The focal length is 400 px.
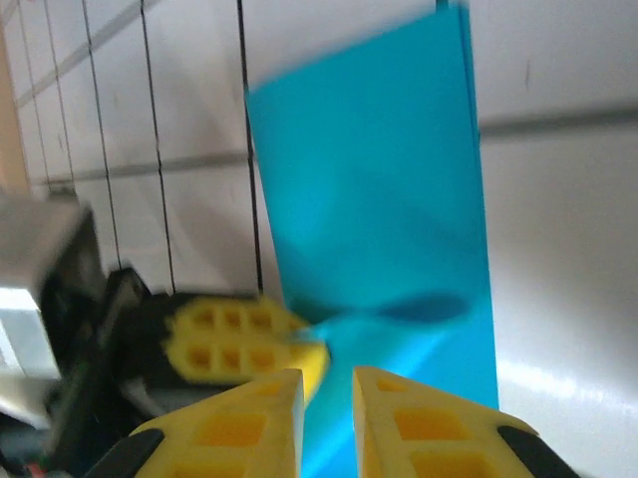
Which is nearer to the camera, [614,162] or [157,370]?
[614,162]

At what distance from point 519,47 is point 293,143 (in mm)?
93

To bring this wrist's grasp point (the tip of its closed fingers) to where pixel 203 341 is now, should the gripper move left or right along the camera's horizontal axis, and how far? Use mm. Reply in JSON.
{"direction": "left", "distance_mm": 48}

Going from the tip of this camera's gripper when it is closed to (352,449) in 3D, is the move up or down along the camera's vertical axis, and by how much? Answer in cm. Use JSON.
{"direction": "down", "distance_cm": 5.5}

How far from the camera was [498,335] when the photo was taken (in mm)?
122

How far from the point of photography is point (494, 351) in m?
0.123

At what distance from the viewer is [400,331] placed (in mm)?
142

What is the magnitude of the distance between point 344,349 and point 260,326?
3.8 cm

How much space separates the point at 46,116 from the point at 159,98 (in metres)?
0.278

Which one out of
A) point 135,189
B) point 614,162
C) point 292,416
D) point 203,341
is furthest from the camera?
point 135,189

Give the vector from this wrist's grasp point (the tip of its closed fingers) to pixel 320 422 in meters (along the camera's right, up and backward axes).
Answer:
(-0.001, -0.043, -0.077)

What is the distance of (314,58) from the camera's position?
156 millimetres

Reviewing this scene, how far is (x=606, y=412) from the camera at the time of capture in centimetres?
10.5

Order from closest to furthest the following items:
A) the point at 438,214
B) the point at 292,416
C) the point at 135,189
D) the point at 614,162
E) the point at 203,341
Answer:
the point at 292,416, the point at 614,162, the point at 438,214, the point at 203,341, the point at 135,189

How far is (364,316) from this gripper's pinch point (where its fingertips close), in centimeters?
6.6

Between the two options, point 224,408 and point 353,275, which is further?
point 353,275

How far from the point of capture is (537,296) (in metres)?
0.112

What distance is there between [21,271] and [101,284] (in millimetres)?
62

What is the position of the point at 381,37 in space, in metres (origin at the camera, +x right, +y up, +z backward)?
(0.021, 0.071, -0.134)

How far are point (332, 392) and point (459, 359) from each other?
0.193 ft

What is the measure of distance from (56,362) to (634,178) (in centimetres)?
17.5

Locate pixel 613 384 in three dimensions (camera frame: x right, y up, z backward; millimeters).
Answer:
(78, -37, -103)

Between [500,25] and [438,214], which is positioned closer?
[500,25]

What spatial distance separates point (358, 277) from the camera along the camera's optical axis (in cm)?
15.7

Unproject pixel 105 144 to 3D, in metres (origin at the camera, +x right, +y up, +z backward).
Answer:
(-0.176, 0.081, -0.323)

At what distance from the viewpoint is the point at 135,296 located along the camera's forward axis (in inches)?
7.33

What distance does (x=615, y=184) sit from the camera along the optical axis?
9.6 cm
